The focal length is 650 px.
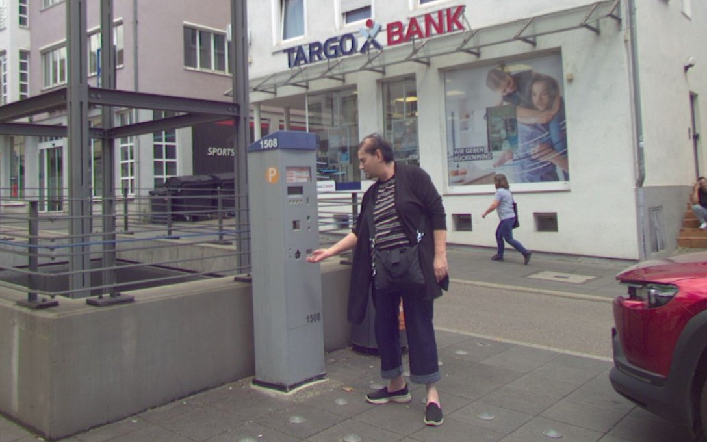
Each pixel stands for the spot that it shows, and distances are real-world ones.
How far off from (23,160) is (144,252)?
20.0 m

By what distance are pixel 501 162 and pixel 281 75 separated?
6103 mm

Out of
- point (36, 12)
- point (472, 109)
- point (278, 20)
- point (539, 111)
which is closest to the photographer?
point (539, 111)

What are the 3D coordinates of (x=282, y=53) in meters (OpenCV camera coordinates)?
(-1.79, -4.07, 15.86)

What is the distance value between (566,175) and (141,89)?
889 centimetres

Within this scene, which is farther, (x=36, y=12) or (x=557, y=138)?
(x=36, y=12)

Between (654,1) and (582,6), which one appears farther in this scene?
(654,1)

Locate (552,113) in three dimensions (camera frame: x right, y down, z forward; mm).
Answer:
(3633, -1929, 12050)

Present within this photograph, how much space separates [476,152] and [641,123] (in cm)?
303

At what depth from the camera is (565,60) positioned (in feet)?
38.5

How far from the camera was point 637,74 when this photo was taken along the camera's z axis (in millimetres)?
11369

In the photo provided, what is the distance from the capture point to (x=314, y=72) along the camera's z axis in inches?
601

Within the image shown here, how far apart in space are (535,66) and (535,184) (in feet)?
6.98

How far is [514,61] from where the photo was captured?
40.7ft

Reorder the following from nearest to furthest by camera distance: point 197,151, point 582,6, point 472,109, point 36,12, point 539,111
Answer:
point 582,6 → point 539,111 → point 472,109 → point 197,151 → point 36,12

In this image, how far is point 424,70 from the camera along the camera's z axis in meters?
13.4

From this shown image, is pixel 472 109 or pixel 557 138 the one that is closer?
pixel 557 138

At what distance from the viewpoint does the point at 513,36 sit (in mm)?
12230

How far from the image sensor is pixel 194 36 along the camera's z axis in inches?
935

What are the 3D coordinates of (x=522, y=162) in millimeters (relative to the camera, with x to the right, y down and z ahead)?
(3181, -1078, 12451)

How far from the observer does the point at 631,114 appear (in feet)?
36.4

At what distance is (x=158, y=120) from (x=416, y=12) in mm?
8116

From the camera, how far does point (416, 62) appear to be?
13516 millimetres
